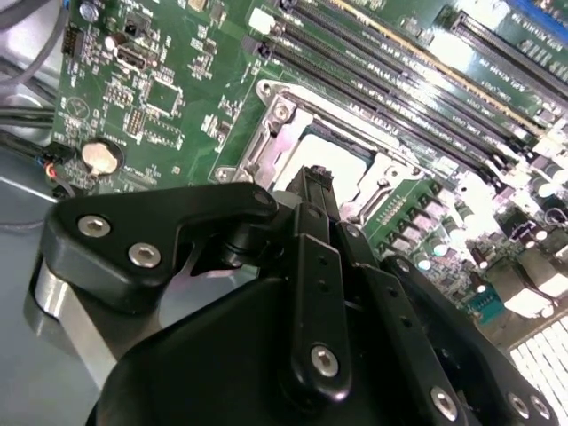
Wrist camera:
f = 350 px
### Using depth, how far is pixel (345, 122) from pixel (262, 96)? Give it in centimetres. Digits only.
4.5

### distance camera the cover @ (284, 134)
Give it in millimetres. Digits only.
182

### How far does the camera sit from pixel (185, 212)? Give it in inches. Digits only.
3.5

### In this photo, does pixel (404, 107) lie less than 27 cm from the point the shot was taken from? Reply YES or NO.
YES

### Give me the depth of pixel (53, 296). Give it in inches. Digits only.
2.9

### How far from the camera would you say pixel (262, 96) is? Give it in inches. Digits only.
7.0

